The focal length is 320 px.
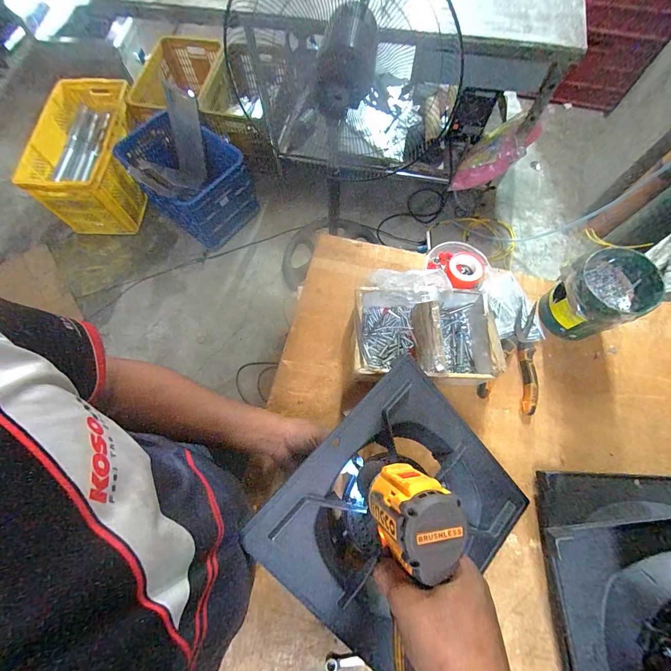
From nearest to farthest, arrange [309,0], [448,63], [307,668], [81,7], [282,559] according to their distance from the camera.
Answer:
[282,559] → [307,668] → [309,0] → [448,63] → [81,7]

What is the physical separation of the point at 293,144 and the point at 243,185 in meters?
0.35

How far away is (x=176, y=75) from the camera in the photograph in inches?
67.98

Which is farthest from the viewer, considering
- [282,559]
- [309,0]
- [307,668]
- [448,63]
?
[448,63]

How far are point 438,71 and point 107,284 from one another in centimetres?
164.5

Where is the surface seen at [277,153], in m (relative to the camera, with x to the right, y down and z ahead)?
(-0.286, -0.900, 1.586)

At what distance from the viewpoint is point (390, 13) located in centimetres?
87.2

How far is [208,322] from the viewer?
150.0cm

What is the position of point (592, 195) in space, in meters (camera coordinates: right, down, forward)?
(1.234, -0.670, 1.536)

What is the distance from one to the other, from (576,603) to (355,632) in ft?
0.91

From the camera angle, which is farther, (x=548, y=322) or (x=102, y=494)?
(x=548, y=322)

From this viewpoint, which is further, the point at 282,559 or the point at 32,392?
the point at 282,559

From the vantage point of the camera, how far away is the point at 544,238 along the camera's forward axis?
154.2 centimetres

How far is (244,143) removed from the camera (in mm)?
1575

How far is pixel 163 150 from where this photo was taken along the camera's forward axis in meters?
1.51

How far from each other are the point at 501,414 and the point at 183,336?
135.7cm

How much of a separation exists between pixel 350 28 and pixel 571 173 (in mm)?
1487

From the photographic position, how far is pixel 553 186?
167.1 centimetres

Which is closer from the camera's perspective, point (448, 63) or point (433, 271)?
point (433, 271)

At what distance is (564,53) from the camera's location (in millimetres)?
961

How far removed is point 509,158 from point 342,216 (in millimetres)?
767

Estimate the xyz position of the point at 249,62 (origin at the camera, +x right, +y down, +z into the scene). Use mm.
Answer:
(-426, -1355, 1589)

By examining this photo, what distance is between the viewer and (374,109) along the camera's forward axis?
1482 mm
